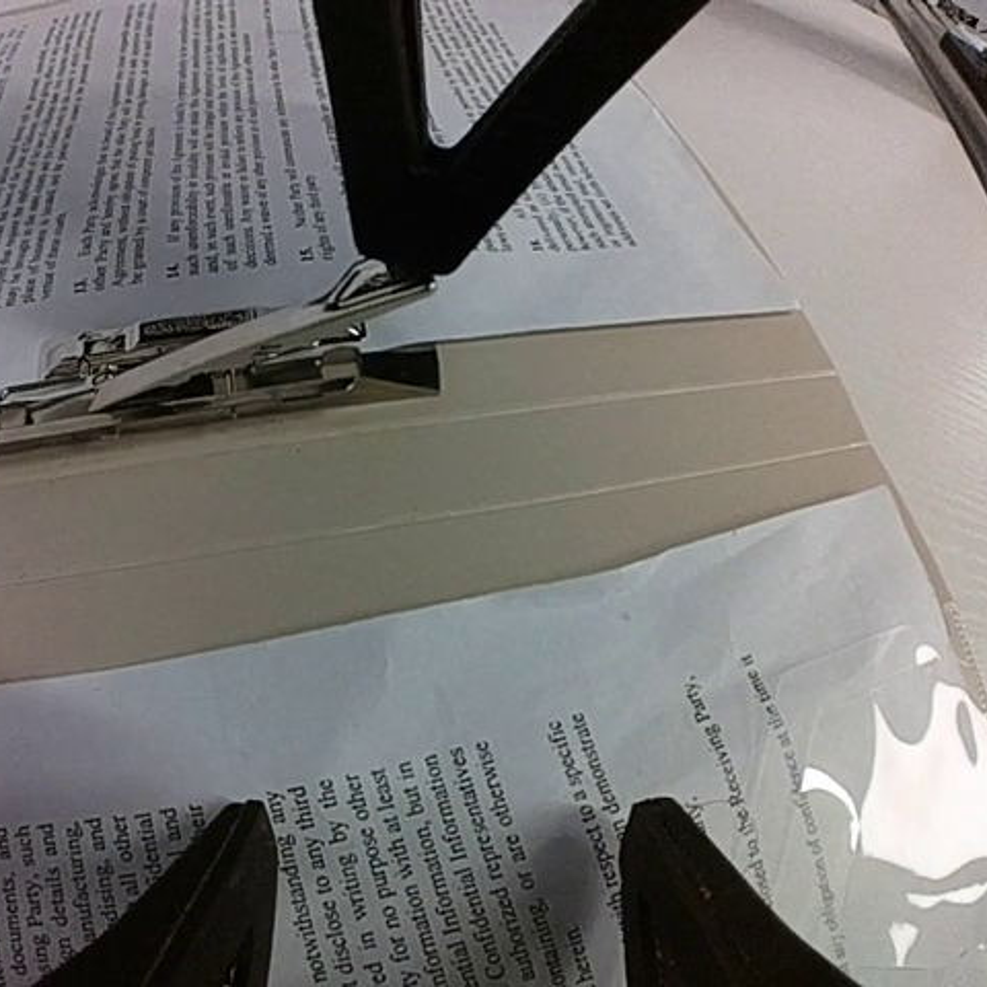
Input: To get the metal clip at (227, 364) closer to the gripper, should someone slide it right or left in the camera image?
Output: Right.
Input: Between saying the metal clip at (227, 364) is on the photo's right and saying it is on the photo's left, which is the mistake, the first or the second?
Output: The first.
